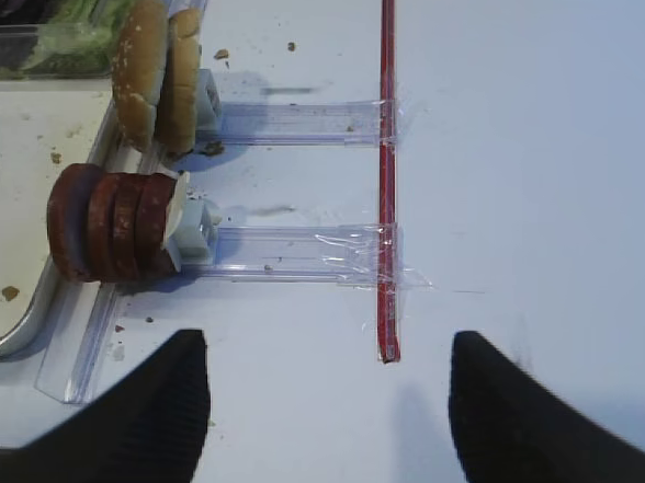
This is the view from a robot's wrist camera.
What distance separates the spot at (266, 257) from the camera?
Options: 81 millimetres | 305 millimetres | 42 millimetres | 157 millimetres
305 millimetres
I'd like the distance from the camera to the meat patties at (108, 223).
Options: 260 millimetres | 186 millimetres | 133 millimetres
260 millimetres
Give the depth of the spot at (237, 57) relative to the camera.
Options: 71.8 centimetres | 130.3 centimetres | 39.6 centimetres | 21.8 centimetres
39.6 centimetres
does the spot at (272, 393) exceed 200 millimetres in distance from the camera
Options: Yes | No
Yes
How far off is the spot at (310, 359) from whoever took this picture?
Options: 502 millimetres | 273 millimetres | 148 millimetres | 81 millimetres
273 millimetres
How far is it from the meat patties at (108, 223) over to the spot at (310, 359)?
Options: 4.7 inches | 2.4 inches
4.7 inches
